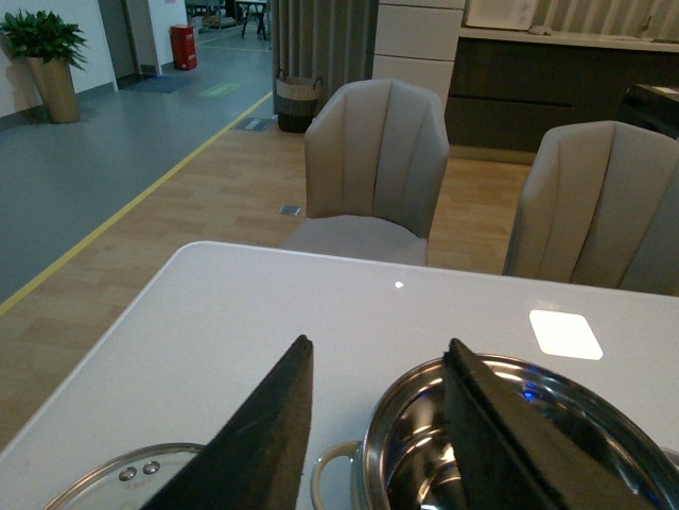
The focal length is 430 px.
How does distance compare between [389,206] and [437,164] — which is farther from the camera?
[389,206]

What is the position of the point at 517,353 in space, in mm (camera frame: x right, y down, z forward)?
(257, 132, 605)

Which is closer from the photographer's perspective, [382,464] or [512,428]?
[512,428]

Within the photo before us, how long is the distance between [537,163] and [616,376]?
0.678 meters

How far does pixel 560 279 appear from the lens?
1.236m

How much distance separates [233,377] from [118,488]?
0.173 meters

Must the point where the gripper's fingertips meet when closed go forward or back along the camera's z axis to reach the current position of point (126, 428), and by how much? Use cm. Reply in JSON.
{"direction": "forward", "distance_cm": 37.2}

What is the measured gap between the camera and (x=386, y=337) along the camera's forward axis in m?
0.622

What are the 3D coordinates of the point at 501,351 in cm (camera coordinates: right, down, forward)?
(23.5, 12.9, 60.8)

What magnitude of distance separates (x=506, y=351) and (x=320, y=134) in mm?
1014

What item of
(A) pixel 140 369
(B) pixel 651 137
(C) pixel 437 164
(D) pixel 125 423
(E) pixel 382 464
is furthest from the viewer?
(C) pixel 437 164

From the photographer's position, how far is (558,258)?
1.191m

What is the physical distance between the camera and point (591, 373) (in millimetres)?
578

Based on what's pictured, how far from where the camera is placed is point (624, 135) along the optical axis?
1.091 metres

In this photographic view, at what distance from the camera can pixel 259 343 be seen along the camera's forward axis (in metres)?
0.599

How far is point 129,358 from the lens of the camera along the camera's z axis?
1.852ft

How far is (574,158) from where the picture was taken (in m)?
1.090

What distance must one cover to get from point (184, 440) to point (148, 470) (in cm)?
4.8

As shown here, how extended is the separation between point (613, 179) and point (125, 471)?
1.239m

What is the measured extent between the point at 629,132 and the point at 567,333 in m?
0.745

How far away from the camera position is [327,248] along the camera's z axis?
1381 millimetres

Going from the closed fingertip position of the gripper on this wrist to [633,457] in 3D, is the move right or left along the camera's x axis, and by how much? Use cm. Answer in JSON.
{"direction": "right", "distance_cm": 22.4}

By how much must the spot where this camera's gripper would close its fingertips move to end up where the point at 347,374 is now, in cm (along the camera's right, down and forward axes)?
(0.3, 12.7, 45.4)

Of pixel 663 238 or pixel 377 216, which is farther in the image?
pixel 377 216

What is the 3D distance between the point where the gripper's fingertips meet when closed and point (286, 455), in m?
0.036

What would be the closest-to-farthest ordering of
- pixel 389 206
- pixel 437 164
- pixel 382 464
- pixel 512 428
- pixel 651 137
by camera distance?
1. pixel 512 428
2. pixel 382 464
3. pixel 651 137
4. pixel 437 164
5. pixel 389 206

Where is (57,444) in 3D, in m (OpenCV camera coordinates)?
(-0.304, 0.198, 0.454)
